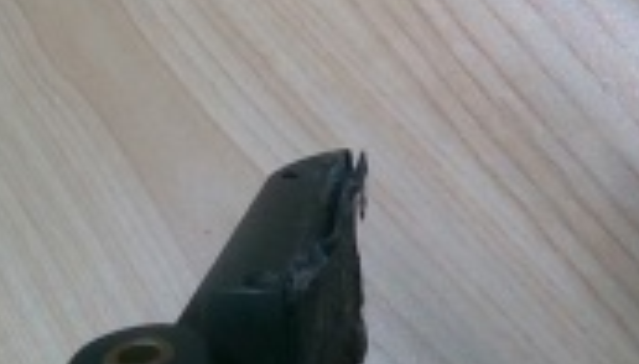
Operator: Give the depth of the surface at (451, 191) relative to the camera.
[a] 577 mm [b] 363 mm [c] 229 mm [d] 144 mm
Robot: [d] 144 mm
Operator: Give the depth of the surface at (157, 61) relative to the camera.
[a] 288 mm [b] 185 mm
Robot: [b] 185 mm
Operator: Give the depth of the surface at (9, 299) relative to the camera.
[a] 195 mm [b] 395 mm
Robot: [a] 195 mm
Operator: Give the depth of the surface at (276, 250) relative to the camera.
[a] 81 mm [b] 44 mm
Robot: [a] 81 mm
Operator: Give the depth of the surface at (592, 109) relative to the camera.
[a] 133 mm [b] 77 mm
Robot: [a] 133 mm
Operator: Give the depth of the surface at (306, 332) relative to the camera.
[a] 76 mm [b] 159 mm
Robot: [a] 76 mm
